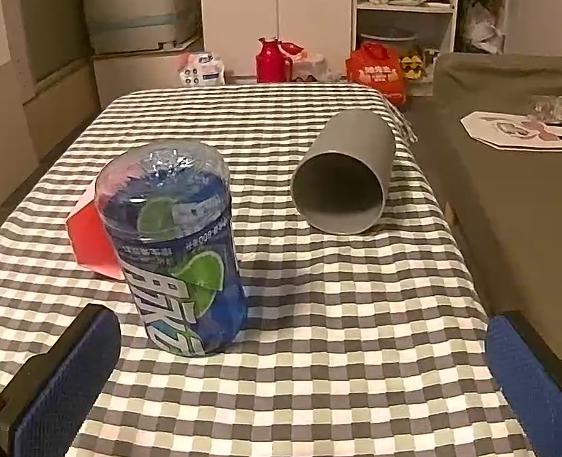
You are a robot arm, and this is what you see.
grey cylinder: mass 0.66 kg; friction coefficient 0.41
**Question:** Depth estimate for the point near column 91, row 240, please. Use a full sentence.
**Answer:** The distance from the camera to the point near column 91, row 240 comes out to 28.2 centimetres.

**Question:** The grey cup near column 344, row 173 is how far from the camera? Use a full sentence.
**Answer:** The depth at the grey cup near column 344, row 173 is 38.0 centimetres.

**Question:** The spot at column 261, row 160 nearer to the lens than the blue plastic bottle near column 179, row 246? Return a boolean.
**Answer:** False

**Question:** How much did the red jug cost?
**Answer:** Can't tell from the photo.

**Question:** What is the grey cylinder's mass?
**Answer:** 0.66 kg

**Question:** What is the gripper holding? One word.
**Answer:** Nothing

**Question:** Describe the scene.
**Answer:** A table with a checkered cloth holds a blue labelled plastic container, a grey hollow cylinder and a red object partly hidden behind the container. In the background are a red jug, a red bag and some shelves and cabinets. A dark surface with a pale flat item on it is at the right.

